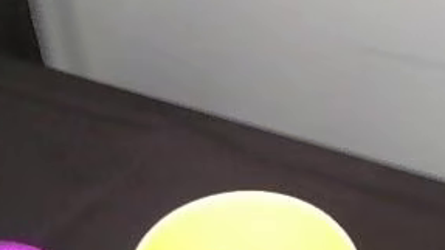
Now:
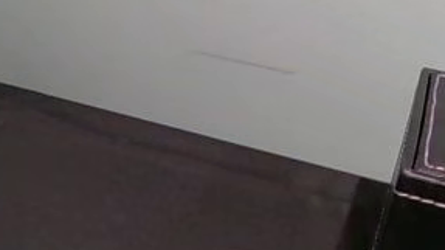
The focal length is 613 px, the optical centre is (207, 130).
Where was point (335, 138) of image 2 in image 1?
out of view
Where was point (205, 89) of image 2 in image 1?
[372, 88]
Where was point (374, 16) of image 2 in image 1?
out of view
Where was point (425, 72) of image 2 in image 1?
out of view
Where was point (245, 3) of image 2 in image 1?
out of view
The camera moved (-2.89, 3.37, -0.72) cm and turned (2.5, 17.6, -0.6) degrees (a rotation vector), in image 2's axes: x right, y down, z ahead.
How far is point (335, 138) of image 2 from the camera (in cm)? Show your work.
Match in image 1: out of view, so can't triangulate
Depth: about 69.6 cm
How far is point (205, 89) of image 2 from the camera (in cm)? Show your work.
Match in image 1: (372, 88)
Lens distortion: small
Corrected for the turn = (372, 88) rotated by (-2.5, -17.6, 0.6) degrees = (180, 117)
Disparity in y = 117 - 89 = 28 px
Pixels from centre = 117 - 130 = -13 px
Depth = (focal length * move down - pixels from centre * move ahead) / disparity = (613 * 3.37 - (-13) * (-0.72)) / 28 = (2065.81 - 9.36) / 28 = 2056.45 / 28 = 73.4 cm
